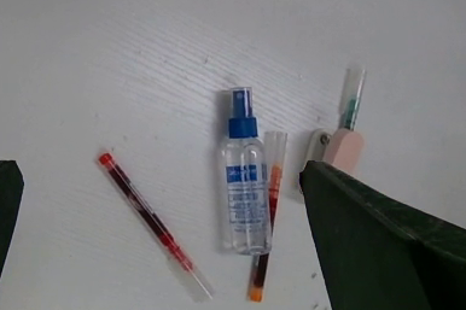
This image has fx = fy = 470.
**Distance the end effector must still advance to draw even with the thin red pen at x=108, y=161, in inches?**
4.5 inches

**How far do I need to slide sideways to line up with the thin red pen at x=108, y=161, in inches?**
1.8 inches to the left

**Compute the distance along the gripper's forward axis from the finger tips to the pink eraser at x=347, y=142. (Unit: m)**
0.142 metres

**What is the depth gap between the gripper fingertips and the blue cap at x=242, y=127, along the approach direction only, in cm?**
14.4 centimetres

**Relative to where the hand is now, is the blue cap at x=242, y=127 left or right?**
Right

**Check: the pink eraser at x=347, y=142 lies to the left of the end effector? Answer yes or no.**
No

